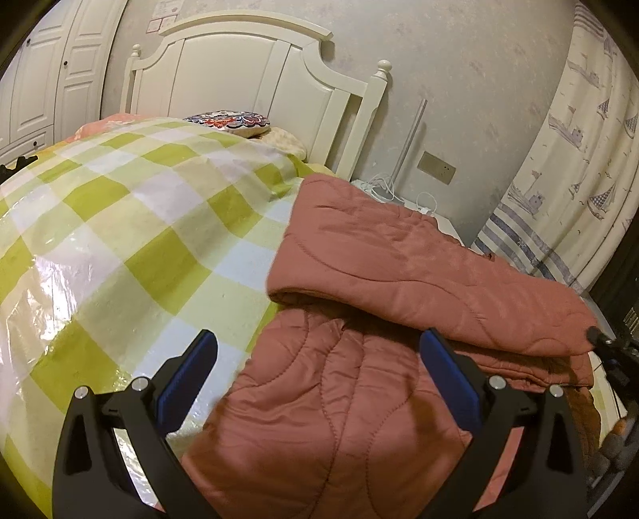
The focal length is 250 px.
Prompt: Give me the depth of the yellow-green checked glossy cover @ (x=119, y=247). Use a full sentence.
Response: Measured from the camera, the yellow-green checked glossy cover @ (x=119, y=247) is 14 cm away.

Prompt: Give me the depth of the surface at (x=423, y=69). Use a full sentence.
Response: Measured from the camera, the surface at (x=423, y=69) is 73 cm away.

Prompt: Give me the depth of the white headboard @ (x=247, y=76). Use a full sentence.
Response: Measured from the camera, the white headboard @ (x=247, y=76) is 84 cm away.

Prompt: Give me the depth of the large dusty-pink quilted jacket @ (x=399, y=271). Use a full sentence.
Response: Measured from the camera, the large dusty-pink quilted jacket @ (x=399, y=271) is 17 cm away.

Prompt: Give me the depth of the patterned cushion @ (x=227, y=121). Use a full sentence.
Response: Measured from the camera, the patterned cushion @ (x=227, y=121) is 69 cm away.

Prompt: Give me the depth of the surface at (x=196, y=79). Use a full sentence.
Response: Measured from the camera, the surface at (x=196, y=79) is 86 cm away.

